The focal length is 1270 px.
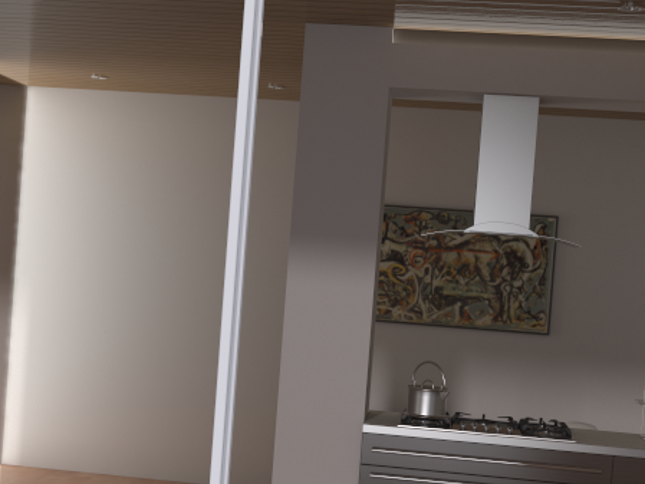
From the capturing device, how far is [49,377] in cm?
894

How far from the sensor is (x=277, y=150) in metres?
8.82

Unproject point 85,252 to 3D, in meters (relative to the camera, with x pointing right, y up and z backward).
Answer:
(-1.67, -0.07, -8.93)

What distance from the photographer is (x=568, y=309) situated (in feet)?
28.3

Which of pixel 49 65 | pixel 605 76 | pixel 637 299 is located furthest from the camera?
pixel 637 299

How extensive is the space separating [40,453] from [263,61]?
11.6ft

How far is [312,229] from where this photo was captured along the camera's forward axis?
19.1 feet

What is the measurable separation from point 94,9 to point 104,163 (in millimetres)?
3164

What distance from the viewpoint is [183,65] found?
7451 mm

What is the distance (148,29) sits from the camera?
6.29 meters

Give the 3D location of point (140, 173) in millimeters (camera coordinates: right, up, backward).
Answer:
(-1281, 484, -8903)

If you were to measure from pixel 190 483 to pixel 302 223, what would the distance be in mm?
3559

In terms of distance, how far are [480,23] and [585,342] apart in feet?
11.7

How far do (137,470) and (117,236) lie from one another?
1.65 metres

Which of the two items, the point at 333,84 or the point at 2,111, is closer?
the point at 333,84

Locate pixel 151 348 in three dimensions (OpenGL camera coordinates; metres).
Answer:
(-1.20, -0.75, -8.87)

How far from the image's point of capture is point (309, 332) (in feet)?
19.1

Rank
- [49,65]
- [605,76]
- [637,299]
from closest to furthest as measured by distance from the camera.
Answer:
[605,76]
[49,65]
[637,299]

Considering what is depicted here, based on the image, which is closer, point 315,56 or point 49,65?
point 315,56

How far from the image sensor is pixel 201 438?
348 inches

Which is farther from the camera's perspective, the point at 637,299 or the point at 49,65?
the point at 637,299

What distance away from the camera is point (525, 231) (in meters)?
5.81

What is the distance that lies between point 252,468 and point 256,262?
4.72 ft
